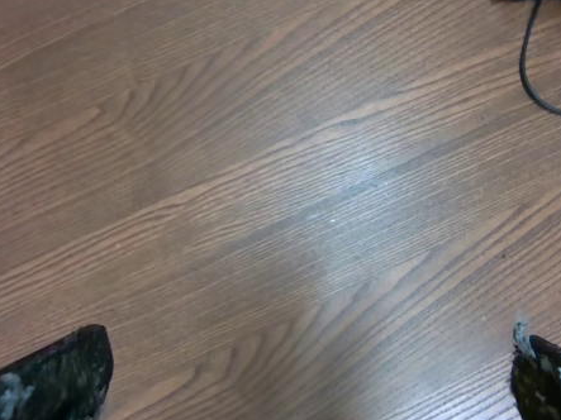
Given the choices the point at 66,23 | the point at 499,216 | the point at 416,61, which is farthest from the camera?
the point at 66,23

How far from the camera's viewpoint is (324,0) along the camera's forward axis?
0.443 meters

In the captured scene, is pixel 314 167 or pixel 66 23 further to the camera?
pixel 66 23

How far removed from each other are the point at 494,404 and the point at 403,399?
8.7cm

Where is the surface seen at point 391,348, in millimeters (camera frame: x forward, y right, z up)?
(389, 107, -134)

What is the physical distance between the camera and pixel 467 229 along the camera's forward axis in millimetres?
397

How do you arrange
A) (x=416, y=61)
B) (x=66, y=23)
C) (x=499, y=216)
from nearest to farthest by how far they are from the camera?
1. (x=499, y=216)
2. (x=416, y=61)
3. (x=66, y=23)

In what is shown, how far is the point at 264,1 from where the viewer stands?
0.449m

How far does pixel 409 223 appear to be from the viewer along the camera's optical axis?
40.3 centimetres

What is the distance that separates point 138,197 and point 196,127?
9.3cm

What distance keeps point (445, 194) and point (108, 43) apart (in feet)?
1.282

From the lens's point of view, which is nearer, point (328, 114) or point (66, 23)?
point (328, 114)

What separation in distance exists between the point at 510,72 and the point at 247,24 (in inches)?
11.31

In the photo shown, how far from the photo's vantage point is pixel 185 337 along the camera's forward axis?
407 millimetres

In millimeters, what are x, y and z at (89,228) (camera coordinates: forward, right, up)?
(430, -190, -18)

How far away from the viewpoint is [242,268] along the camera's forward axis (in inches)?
16.18

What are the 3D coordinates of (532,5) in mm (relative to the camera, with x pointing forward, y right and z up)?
(423, 276, 225)

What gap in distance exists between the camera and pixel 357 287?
399 mm

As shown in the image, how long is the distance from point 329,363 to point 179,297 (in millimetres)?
159

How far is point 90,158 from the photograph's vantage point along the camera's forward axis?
0.440 meters

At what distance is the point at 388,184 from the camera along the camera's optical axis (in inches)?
16.15

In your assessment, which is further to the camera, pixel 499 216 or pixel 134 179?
pixel 134 179

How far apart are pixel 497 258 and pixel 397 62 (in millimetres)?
228
